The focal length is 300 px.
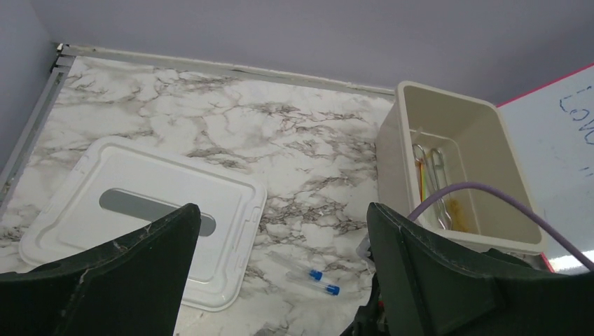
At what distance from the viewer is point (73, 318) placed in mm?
64

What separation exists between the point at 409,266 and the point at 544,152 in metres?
0.698

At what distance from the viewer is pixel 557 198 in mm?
575

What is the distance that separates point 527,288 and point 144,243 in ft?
0.316

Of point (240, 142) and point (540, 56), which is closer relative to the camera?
point (240, 142)

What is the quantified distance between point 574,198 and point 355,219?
41.8cm

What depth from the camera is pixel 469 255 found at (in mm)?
82

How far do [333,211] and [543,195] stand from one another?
0.424 metres

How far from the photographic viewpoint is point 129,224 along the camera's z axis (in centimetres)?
43.0

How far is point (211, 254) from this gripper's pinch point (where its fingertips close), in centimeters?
32.7

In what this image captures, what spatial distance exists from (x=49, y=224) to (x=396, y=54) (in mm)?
698

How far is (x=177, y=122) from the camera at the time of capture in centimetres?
55.0

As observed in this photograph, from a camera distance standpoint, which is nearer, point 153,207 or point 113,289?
point 113,289

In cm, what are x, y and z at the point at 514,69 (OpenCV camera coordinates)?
(52.1, -24.8, 72.8)

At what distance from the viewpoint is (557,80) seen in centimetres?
64.7

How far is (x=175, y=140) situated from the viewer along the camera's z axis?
0.531 m

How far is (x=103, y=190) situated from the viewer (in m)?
0.445

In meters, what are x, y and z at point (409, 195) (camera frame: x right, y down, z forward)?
(0.152, 0.033, 0.420)

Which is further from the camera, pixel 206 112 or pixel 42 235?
pixel 206 112

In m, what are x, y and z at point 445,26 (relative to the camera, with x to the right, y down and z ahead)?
(0.300, -0.299, 0.616)

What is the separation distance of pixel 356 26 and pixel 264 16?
18.5 centimetres

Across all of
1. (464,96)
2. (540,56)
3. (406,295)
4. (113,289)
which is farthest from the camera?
(540,56)

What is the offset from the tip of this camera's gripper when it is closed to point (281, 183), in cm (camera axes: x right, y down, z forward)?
(-2.4, 0.2, 38.9)

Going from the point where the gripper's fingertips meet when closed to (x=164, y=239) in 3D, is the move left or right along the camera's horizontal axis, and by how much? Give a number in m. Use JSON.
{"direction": "left", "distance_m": 0.041}

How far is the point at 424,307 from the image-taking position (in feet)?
0.281

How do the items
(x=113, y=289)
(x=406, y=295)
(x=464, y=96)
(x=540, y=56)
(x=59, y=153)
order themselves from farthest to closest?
(x=540, y=56) > (x=464, y=96) > (x=59, y=153) > (x=406, y=295) > (x=113, y=289)

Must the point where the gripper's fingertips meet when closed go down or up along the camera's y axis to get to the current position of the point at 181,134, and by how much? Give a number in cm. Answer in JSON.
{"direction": "up", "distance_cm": 8.5}
